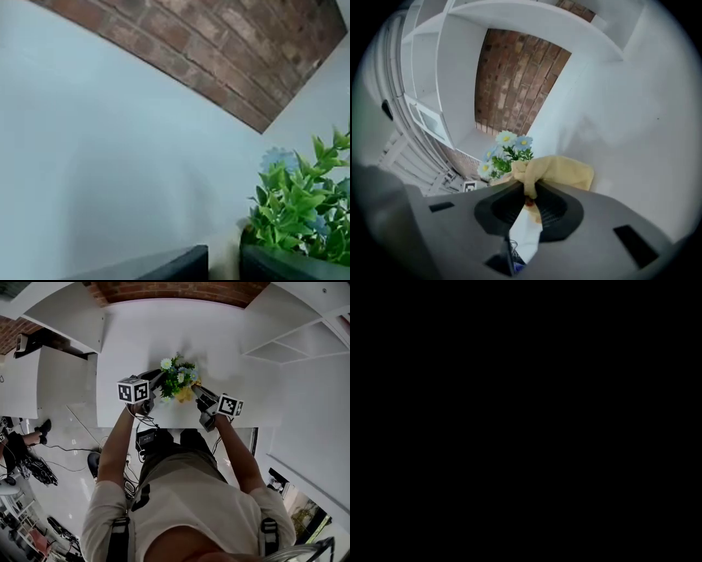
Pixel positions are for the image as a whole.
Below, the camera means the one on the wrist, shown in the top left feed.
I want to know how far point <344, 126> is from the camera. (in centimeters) 34.5 centimeters
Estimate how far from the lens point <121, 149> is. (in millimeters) 263 millimeters
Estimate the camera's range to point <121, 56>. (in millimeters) 353 millimeters
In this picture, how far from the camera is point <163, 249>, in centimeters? 17.6 centimeters
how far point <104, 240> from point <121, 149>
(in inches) 5.1 inches
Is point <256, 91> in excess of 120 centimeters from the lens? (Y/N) N
